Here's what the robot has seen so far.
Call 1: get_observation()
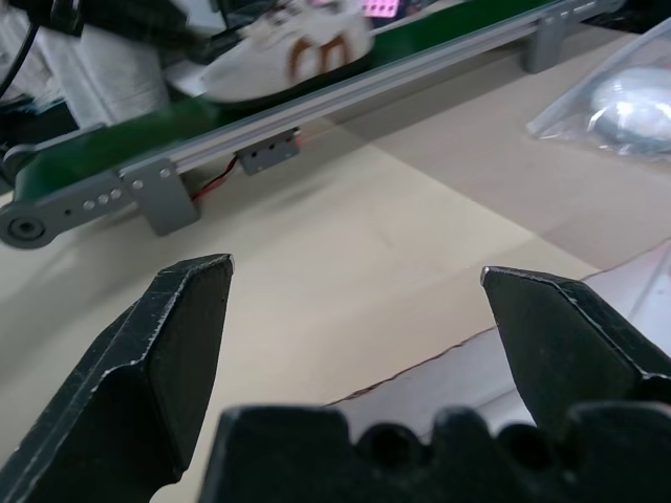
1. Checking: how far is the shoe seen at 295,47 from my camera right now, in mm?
337 mm.
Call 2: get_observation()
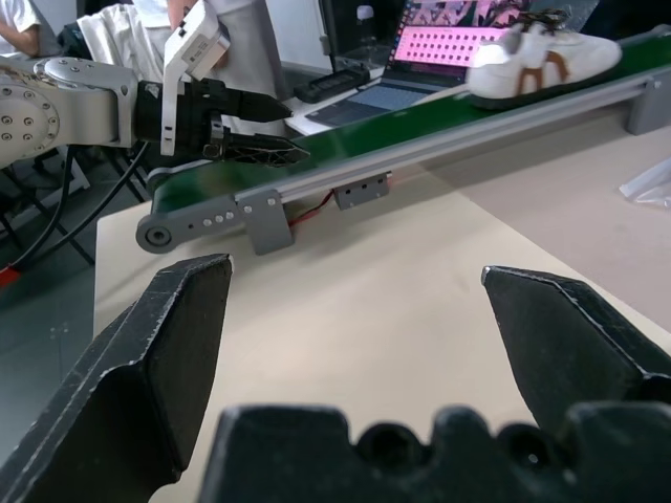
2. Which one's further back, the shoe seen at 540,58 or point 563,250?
The shoe seen at 540,58.
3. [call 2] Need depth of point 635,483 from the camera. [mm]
44 mm.
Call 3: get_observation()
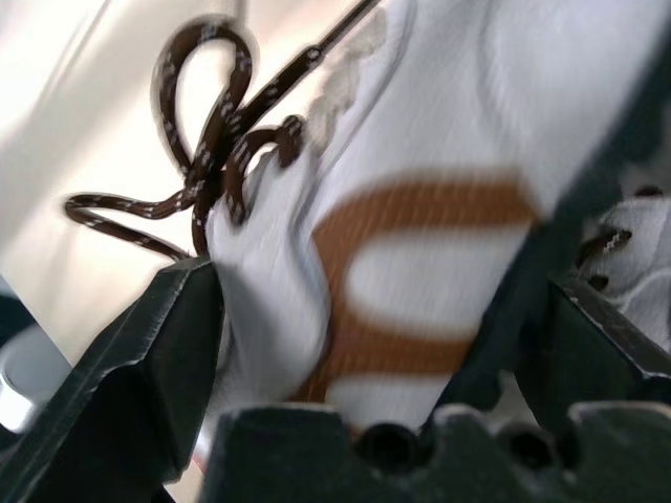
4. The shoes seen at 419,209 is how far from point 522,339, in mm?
34 mm.
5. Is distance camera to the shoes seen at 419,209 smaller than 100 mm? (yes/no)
Yes.
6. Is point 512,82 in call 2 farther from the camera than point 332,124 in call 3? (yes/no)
Yes.
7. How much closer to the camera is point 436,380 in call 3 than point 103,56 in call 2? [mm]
1175 mm.
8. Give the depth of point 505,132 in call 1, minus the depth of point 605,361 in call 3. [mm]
320 mm.
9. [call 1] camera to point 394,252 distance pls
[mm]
299 mm.
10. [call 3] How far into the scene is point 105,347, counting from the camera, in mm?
63 mm.
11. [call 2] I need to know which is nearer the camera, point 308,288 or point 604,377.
Point 604,377.
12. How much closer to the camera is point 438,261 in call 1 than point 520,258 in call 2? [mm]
53 mm.
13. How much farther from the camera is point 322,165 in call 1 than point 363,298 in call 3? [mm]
313 mm.
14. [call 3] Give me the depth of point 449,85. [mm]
76 mm.
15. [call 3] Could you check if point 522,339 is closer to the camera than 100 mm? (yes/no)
Yes.
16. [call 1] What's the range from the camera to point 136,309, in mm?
67 mm.
